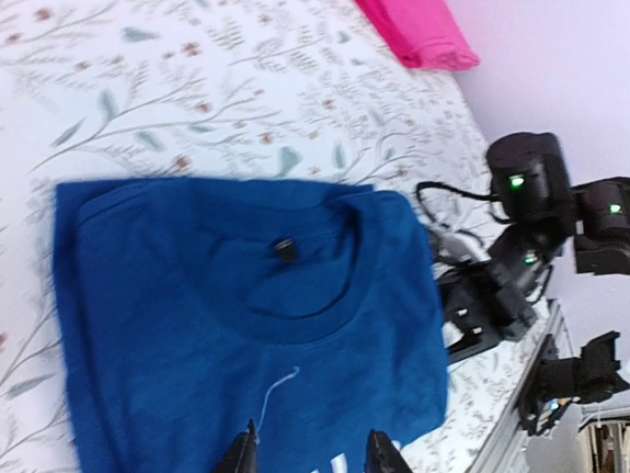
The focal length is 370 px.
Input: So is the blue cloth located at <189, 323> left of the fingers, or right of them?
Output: Relative to the gripper, the blue cloth located at <189, 323> is on the left.
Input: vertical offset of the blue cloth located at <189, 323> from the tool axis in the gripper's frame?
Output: The up/down move of the end effector in its own frame that lines it up with the blue cloth located at <189, 323> is 0.024 m down.
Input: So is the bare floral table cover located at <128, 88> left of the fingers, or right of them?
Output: Relative to the gripper, the bare floral table cover located at <128, 88> is on the left.
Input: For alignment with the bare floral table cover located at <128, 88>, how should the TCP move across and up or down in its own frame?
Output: The sideways and vertical offset from the gripper's axis to the bare floral table cover located at <128, 88> is 0.128 m left and 0.099 m up.
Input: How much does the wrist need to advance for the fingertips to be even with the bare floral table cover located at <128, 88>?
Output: The approach-axis offset between the TCP and the bare floral table cover located at <128, 88> is 0.188 m.
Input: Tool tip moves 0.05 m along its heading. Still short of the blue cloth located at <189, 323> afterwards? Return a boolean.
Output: True
